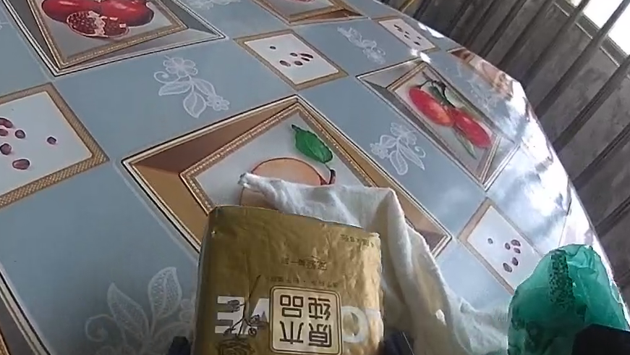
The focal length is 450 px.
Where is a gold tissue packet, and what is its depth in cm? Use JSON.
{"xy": [288, 330], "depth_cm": 11.0}
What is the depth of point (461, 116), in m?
0.372
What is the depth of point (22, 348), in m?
0.129
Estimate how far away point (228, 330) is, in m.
0.110
